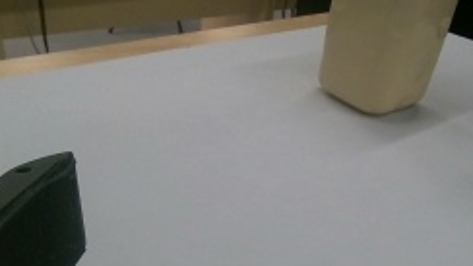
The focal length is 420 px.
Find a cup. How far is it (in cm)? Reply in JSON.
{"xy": [392, 2], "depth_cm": 32.0}
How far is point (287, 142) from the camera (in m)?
0.330
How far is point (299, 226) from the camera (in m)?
0.251
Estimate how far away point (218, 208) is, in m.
0.258
